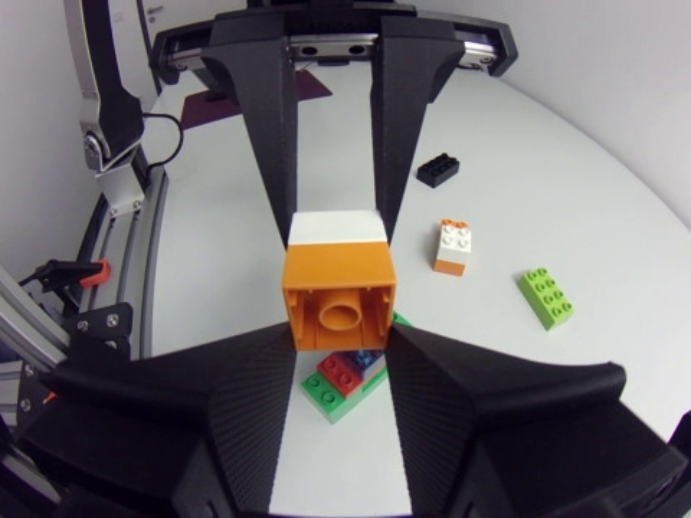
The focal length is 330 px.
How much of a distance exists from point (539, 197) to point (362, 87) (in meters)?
0.498

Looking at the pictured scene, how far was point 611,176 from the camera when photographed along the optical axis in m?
0.463

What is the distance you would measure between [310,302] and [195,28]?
0.411 ft

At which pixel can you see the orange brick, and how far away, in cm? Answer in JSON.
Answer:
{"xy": [340, 294], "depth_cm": 9.7}

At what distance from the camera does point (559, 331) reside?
0.902 feet

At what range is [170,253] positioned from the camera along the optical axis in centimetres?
35.9

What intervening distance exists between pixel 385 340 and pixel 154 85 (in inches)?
121.99

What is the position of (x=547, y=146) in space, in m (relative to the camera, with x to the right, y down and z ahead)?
(0.395, -0.215, 0.523)

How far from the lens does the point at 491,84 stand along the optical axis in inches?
29.82

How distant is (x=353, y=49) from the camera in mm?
119

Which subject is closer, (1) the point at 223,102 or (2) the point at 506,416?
(2) the point at 506,416

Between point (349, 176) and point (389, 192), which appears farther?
point (349, 176)

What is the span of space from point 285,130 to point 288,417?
21.9 cm

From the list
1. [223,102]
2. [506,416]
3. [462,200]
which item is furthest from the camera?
[223,102]

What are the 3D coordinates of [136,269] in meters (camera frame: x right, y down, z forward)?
(-0.222, 0.014, 0.297)

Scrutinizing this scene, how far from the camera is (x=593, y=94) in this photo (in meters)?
0.517

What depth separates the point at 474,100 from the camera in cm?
66.0

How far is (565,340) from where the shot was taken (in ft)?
0.879
